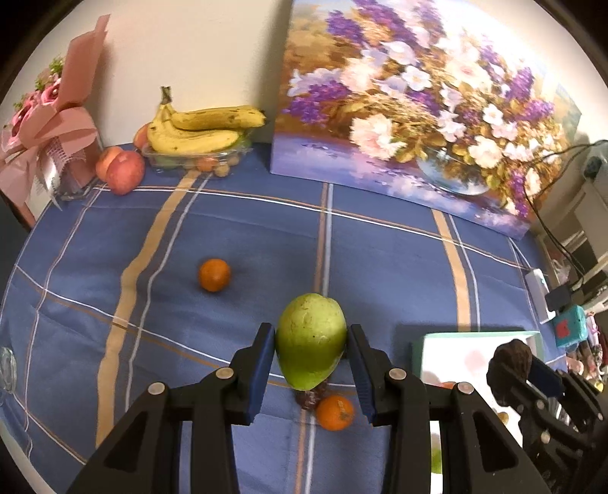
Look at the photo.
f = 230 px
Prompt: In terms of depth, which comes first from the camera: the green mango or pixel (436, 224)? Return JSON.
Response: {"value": "green mango"}

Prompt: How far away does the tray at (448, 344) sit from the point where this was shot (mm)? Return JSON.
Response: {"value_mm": 243}

